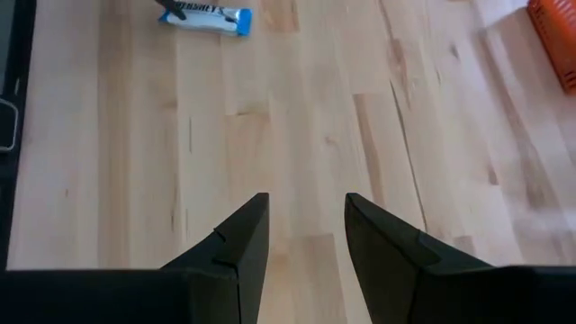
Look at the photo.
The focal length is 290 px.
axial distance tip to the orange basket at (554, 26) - 10 inches
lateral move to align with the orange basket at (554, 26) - 11 inches to the right
